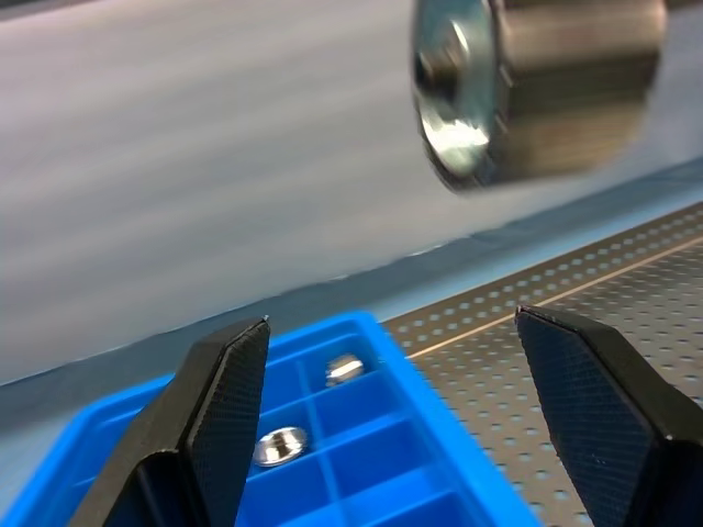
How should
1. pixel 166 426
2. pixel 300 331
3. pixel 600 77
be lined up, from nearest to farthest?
pixel 166 426 → pixel 600 77 → pixel 300 331

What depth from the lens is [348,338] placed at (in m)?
0.32

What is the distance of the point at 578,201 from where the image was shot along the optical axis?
615 millimetres

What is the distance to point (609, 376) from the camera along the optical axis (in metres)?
0.07

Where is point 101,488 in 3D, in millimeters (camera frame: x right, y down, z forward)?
(-34, 30, 57)

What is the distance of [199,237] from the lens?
0.55 meters

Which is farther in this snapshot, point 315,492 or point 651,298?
point 651,298

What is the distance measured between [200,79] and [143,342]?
1.116ft

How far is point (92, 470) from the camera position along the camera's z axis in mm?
275

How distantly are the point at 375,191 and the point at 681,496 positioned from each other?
20.73 inches

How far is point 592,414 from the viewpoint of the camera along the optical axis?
2.94 inches

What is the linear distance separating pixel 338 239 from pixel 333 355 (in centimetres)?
28.3

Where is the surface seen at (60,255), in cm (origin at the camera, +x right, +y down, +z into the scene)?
(-36.1, -1.4, 52.7)

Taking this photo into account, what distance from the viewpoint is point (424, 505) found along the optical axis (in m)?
0.18

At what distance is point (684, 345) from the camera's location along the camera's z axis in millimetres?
289

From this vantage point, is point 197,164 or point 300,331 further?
point 197,164

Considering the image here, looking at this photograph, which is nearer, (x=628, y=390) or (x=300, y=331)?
(x=628, y=390)

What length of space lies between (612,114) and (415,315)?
0.28m

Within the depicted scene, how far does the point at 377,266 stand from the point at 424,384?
373 millimetres

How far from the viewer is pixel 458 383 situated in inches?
12.15

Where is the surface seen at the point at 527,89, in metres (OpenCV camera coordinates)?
(0.049, -0.049, 0.119)

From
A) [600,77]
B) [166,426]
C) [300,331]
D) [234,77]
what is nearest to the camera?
[166,426]

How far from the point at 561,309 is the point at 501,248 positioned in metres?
0.17
